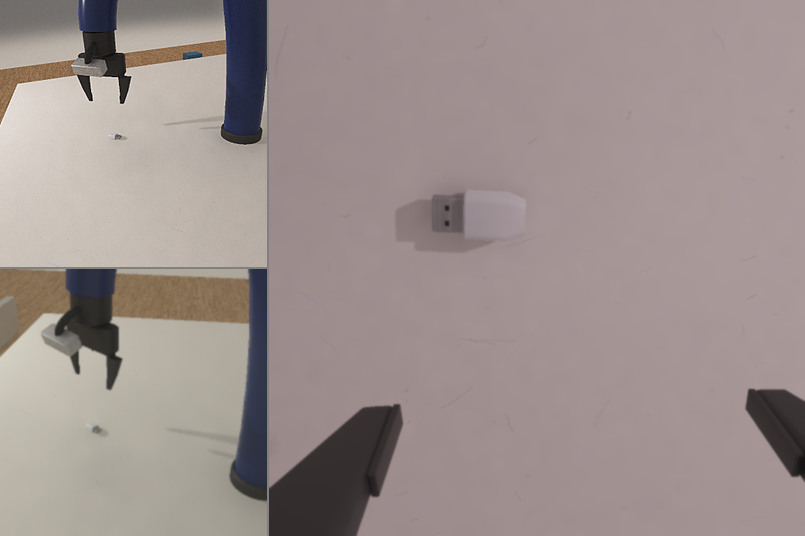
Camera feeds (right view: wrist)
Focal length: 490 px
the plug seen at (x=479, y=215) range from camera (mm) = 168
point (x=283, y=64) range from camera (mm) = 159
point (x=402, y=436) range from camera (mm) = 212
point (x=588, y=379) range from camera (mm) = 207
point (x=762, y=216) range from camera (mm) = 186
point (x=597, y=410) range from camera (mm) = 213
